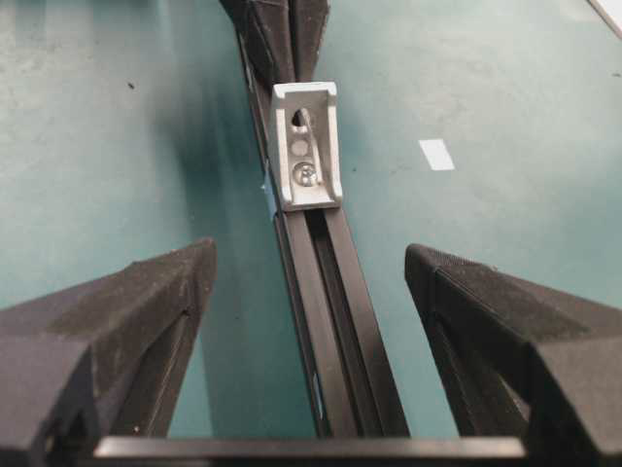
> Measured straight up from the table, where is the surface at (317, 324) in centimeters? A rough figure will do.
4
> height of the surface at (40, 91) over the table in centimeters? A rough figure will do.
0
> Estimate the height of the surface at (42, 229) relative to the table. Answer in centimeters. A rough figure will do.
0
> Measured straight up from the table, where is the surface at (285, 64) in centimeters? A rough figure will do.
5
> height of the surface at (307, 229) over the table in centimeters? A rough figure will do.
4
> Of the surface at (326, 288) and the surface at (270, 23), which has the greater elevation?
surface at (270, 23)
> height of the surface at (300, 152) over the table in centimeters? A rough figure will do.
4
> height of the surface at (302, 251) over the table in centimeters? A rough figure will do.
4
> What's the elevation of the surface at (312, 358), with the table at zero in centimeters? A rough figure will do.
3
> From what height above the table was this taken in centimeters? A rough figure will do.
18
